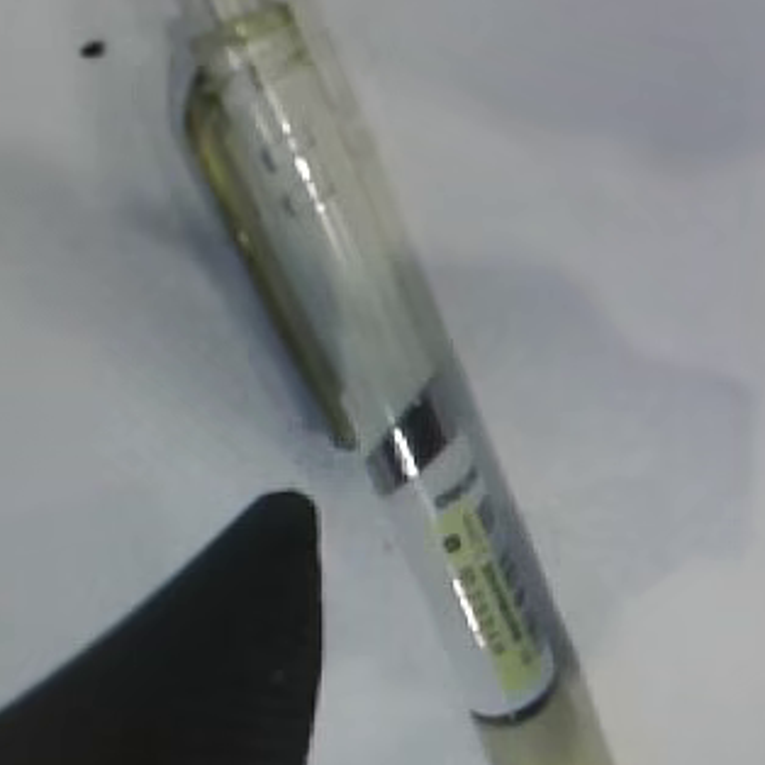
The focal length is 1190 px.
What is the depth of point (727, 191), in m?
0.13
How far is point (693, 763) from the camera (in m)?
0.15
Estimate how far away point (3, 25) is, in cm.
12.3
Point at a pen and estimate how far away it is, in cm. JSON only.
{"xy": [276, 127], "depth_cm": 11.7}
